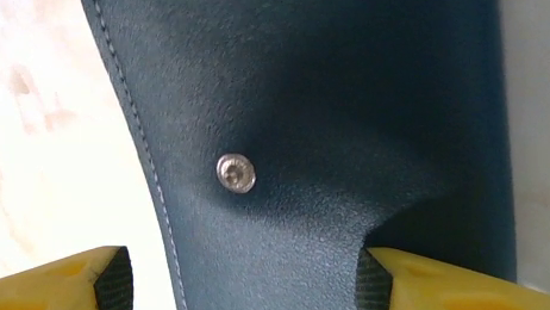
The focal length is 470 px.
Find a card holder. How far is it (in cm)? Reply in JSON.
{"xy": [337, 38], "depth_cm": 8.6}
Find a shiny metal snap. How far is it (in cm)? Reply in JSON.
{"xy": [237, 173], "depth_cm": 10.4}
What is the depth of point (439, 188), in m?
0.086
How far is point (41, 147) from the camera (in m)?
0.186
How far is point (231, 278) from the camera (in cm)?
11.3
